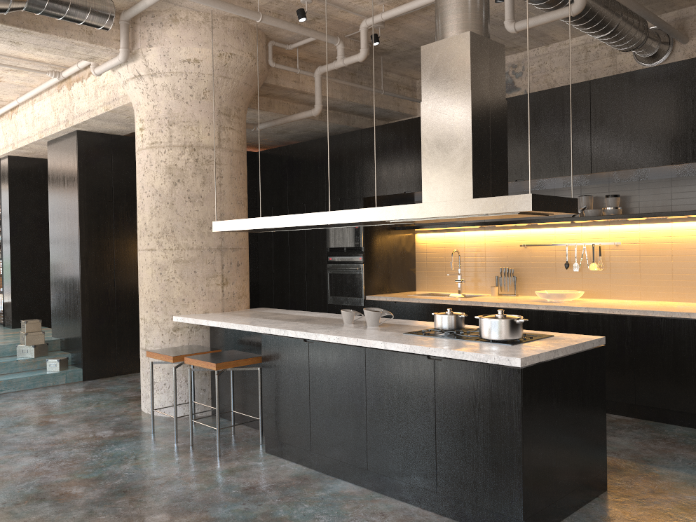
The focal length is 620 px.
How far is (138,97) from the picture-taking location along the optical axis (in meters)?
5.86

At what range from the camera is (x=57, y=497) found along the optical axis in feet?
12.8

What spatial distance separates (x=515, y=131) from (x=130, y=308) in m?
5.12

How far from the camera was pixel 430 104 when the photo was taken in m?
3.85

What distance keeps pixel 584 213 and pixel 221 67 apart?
3.88 m

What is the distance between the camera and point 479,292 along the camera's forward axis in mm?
7718

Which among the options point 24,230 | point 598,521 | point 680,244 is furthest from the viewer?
point 24,230

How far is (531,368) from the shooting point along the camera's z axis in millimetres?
3189

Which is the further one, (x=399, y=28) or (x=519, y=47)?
(x=519, y=47)

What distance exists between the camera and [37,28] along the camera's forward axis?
16.5 ft

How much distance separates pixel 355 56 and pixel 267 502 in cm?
415

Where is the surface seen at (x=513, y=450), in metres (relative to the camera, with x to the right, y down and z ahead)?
(0.84, 0.96, 3.16)

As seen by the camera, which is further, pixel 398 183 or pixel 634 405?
pixel 398 183

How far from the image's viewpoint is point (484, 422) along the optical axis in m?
3.27

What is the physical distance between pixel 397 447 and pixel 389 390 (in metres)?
0.34

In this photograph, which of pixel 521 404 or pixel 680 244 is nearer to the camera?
pixel 521 404

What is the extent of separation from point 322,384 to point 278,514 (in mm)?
905

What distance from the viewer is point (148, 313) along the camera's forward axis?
231 inches

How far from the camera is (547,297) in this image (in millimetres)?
6388

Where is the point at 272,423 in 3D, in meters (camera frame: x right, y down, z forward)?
(-0.56, 1.20, 4.60)

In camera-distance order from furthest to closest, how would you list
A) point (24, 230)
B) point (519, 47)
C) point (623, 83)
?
point (24, 230) → point (519, 47) → point (623, 83)

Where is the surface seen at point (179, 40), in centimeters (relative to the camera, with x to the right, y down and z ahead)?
(-148, -194, 548)

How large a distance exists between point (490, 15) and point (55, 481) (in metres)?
5.47
